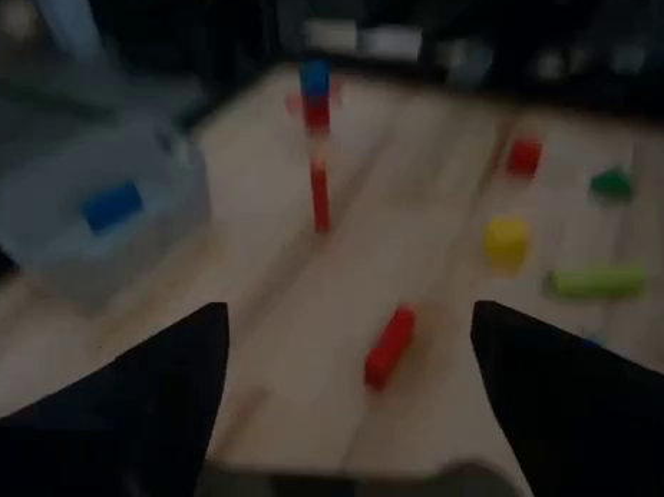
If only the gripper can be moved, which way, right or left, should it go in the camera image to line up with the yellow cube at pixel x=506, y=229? right
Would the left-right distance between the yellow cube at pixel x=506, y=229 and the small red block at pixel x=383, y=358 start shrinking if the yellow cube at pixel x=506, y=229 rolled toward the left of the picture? yes
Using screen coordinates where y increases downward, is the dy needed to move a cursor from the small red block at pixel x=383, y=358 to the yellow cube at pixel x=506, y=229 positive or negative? negative
